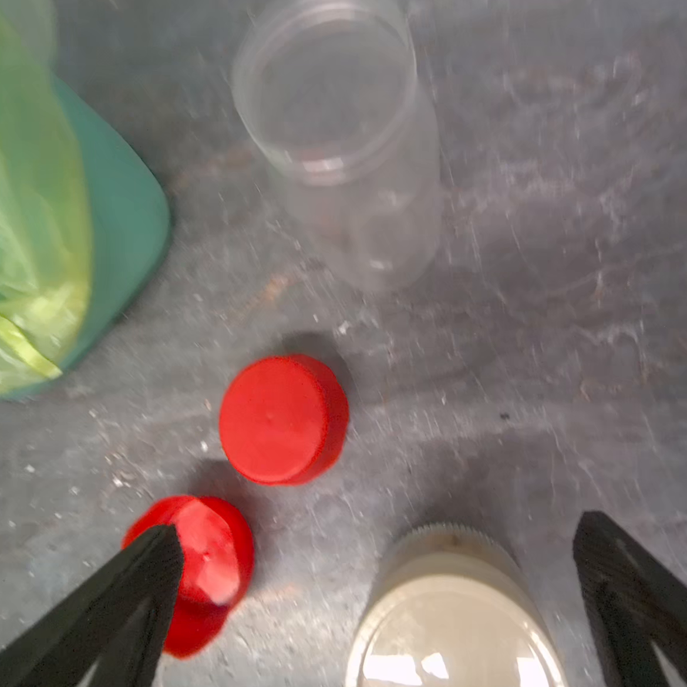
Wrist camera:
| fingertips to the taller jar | 0.112 m |
